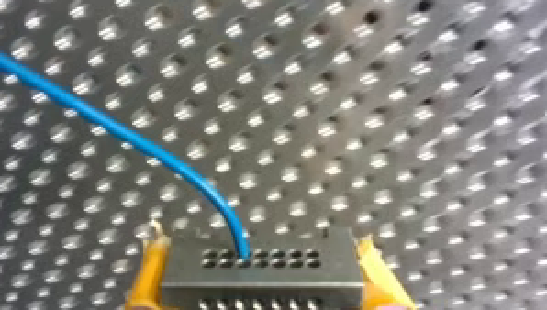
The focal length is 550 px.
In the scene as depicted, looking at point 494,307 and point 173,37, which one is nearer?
point 173,37

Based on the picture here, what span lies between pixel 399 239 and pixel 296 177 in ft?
0.198

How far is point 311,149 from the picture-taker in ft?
0.822

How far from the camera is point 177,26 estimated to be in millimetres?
223

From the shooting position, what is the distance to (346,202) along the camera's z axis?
0.859 ft

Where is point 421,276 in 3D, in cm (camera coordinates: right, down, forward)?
(7.5, 6.1, 28.0)

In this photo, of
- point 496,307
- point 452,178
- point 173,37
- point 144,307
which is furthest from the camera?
point 496,307

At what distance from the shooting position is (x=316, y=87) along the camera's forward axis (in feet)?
0.767

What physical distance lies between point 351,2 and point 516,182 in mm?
110

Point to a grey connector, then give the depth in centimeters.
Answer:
(261, 294), 11.0 centimeters

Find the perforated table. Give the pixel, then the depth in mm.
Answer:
[457, 85], 229 mm

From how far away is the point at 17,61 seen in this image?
0.234 meters

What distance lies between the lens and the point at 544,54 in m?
0.220

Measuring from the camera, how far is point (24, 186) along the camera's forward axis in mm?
266

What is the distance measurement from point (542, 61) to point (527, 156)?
1.69 inches

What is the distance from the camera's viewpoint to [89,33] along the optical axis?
0.226 meters

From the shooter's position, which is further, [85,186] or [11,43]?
[85,186]

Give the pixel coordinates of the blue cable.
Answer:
(92, 114)

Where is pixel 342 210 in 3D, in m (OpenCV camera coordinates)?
(0.033, 0.026, 0.262)

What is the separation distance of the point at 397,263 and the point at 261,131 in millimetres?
100
